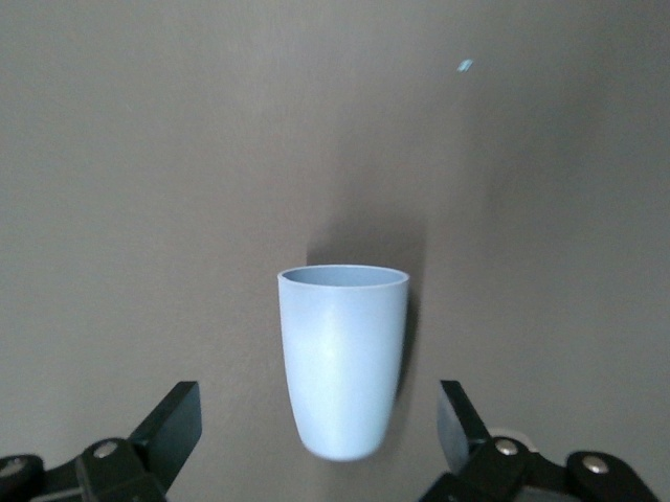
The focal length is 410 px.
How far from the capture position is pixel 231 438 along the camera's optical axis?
0.931 ft

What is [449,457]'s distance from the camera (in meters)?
0.13

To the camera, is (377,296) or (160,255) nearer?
(377,296)

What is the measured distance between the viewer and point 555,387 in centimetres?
27.2

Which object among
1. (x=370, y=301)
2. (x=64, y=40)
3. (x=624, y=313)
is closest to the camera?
(x=370, y=301)

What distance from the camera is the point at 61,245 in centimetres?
28.9

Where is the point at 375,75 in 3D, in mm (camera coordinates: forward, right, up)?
(277, 26, 121)

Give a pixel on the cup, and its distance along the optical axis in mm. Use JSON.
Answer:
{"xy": [343, 356], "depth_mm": 213}

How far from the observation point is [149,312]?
286 mm

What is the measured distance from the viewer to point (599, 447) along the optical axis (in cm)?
27.0

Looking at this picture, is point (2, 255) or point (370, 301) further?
point (2, 255)

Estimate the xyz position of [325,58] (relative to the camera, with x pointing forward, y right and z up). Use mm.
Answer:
(279, -9, 135)

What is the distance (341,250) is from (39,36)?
26.7 cm

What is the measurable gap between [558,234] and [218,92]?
0.832 ft

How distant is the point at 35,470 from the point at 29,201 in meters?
0.26

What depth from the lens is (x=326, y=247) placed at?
0.917ft

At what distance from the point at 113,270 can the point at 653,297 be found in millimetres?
372

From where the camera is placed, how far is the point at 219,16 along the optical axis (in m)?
0.28
